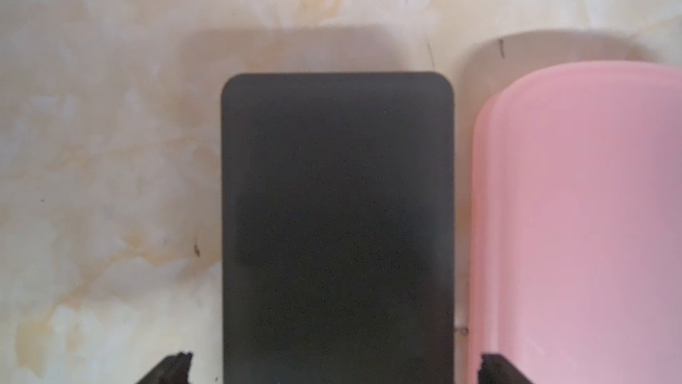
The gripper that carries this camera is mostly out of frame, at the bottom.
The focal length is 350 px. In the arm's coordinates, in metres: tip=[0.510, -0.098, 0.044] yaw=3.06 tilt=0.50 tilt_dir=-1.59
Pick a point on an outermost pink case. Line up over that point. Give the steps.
Outermost pink case: pixel (605, 144)
Where the gripper would land: (331, 362)
Error right in the image: about 0.083 m
Error up in the image: about 0.059 m
Image right, in the arm's axes = (cos(yaw), sin(yaw)) = (cos(3.06), sin(3.06)) = (-0.997, 0.082)
Image up, in the arm's axes = (-sin(yaw), cos(yaw)) = (-0.082, -0.997)
Move = error right * image right + error up * image up = 0.083 * (-0.997, 0.082) + 0.059 * (-0.082, -0.997) = (-0.088, -0.052) m
Goal = tip + move = (0.510, -0.098) + (-0.088, -0.052) = (0.422, -0.150) m
Distance to move = sqrt((-0.088)^2 + (-0.052)^2) = 0.102 m
Lined up before the move (within 0.02 m)? 0.102 >= 0.02, so no
